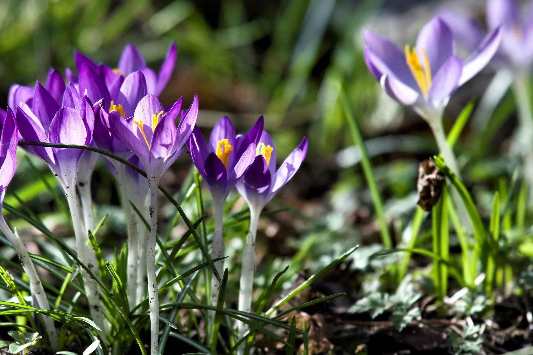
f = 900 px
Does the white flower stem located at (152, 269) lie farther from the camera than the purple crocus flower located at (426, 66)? Nope.
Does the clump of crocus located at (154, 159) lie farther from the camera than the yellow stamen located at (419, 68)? Nope.
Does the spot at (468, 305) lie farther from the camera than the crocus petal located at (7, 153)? Yep.
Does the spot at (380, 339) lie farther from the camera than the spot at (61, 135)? Yep.
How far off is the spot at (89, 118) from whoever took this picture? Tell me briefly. The spot at (89, 118) is at a depth of 31.8 cm.
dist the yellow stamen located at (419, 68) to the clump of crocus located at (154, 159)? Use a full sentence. Going straight from the yellow stamen located at (419, 68) to the clump of crocus located at (154, 159) covers 14.1 cm.
